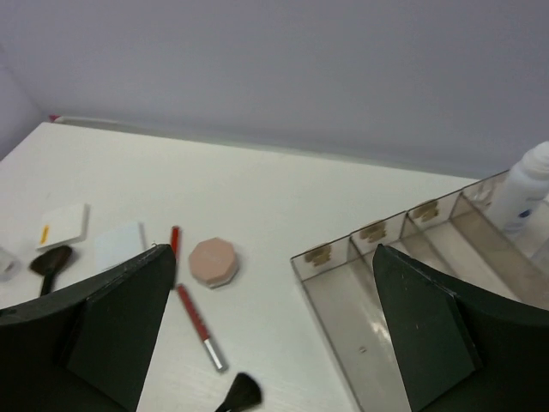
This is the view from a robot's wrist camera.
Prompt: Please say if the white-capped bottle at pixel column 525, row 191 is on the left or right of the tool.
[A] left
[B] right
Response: B

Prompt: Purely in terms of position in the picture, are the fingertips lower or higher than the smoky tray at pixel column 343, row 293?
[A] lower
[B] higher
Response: B

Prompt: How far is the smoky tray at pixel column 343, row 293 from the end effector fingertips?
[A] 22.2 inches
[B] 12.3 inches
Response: B

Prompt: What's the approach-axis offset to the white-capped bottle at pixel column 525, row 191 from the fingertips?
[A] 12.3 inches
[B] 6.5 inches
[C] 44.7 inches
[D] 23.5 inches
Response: B

